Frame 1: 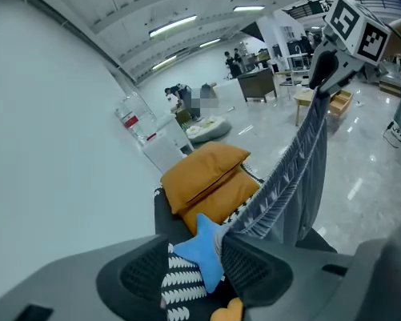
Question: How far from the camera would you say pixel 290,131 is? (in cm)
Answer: 174 centimetres.

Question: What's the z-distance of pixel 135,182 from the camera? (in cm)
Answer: 70 centimetres.

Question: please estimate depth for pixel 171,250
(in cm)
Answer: 45 centimetres.

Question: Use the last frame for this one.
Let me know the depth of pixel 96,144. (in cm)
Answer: 54 centimetres.

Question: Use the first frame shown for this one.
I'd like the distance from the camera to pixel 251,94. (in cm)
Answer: 341 centimetres.

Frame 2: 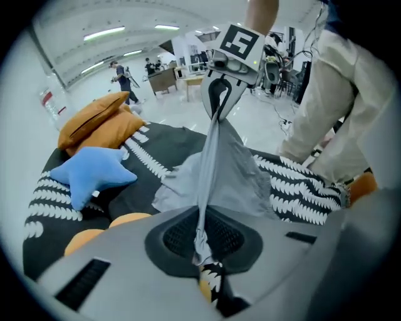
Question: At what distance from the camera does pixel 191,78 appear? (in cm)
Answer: 156 centimetres.

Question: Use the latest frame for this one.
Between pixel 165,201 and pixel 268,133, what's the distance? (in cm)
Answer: 135 centimetres.

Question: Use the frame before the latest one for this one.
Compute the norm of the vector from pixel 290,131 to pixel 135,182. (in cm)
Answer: 226 centimetres.

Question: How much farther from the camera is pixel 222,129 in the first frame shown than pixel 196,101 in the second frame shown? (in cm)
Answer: 63 centimetres.

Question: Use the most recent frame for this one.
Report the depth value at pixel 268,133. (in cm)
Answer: 105 centimetres.

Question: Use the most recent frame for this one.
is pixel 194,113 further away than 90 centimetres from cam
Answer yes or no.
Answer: Yes.

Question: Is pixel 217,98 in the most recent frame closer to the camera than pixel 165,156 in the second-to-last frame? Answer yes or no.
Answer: Yes.

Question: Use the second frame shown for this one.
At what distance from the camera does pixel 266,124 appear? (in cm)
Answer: 116 centimetres.

